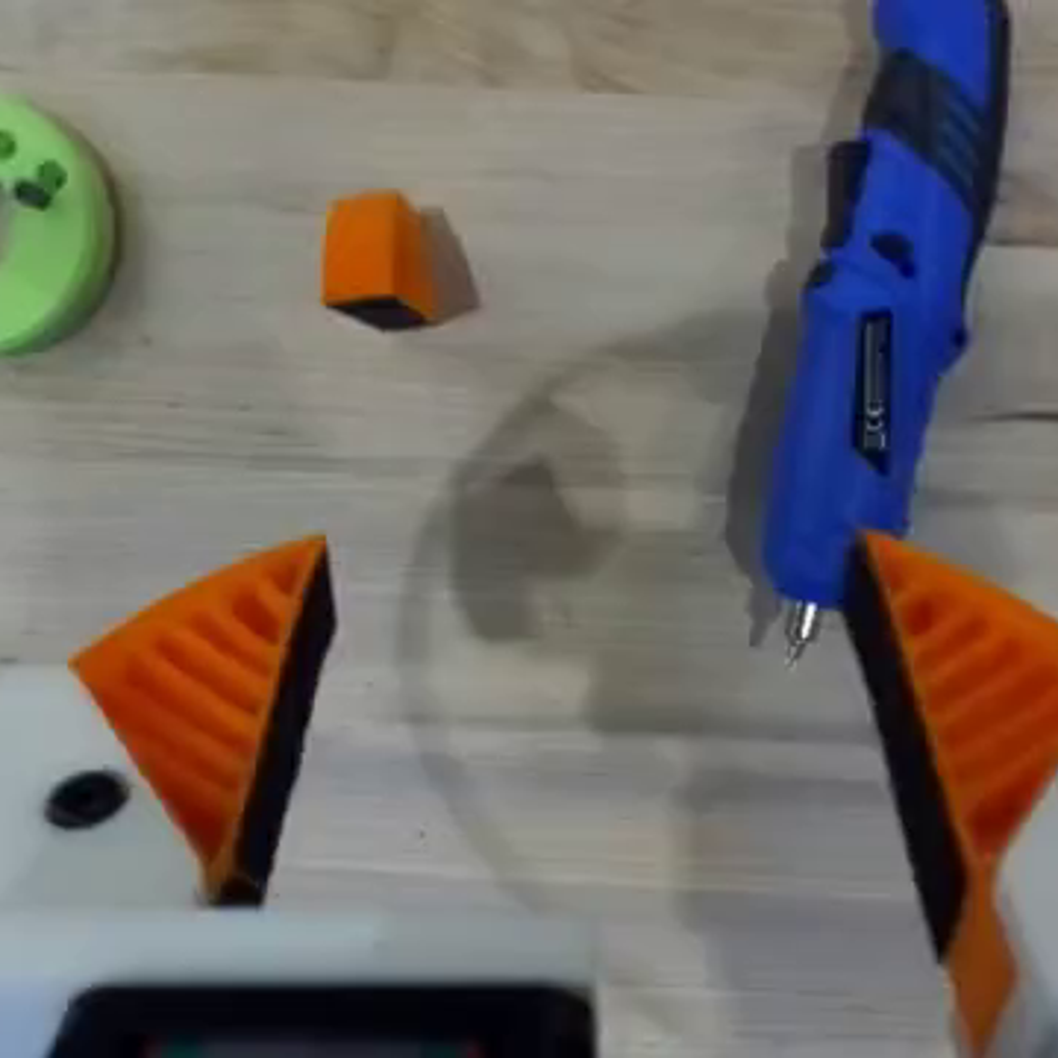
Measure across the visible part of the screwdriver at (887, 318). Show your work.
Physical size ≈ 5.4 cm
Opposite edges: (800, 301), (964, 334)
Size in the image = sqrt((964 - 800)^2 + (334 - 301)^2) = 167 px
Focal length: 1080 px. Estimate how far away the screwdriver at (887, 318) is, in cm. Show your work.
Distance from the camera = focal length * physical size / size in the image = 1080 * 5.4 / 167 = 34.9 cm
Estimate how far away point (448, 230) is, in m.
0.377
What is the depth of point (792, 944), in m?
0.396
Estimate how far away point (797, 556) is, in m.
0.345
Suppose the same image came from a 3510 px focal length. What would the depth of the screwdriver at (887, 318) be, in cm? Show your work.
Distance from the camera = focal length * physical size / size in the image = 3510 * 5.4 / 167 = 113.5 cm
